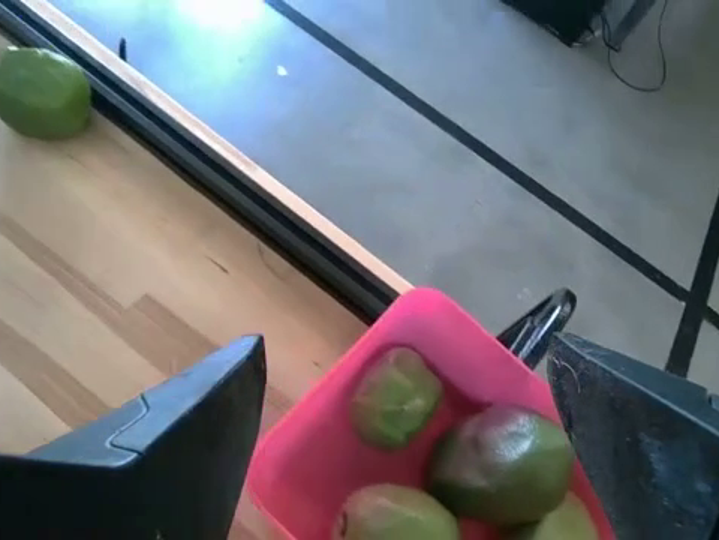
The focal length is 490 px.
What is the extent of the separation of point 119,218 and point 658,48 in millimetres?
3183

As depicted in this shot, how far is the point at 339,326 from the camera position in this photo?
0.948 feet

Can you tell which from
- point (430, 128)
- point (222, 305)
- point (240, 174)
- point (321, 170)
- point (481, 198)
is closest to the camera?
point (222, 305)

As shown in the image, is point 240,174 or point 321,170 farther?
point 321,170

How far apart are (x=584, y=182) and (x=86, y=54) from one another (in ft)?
6.11

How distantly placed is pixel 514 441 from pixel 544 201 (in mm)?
1645

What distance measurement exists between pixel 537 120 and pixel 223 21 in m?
1.26

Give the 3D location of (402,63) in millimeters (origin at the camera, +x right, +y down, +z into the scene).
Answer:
(169, -810, 1901)

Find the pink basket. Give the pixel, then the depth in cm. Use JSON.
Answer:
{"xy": [376, 338], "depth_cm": 23.4}

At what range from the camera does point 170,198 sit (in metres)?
0.30

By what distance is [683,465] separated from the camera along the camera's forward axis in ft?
0.22

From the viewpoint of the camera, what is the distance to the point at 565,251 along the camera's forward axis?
1.62m

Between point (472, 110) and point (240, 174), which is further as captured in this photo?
point (472, 110)

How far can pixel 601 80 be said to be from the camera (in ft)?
7.46

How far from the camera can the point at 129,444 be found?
0.195 feet

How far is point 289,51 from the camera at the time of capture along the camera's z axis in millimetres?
1760

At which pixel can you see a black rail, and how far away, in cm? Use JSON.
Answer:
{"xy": [241, 189], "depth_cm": 30.2}

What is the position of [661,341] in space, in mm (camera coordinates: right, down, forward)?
(974, 229, 1533)

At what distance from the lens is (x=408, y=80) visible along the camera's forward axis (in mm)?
1861
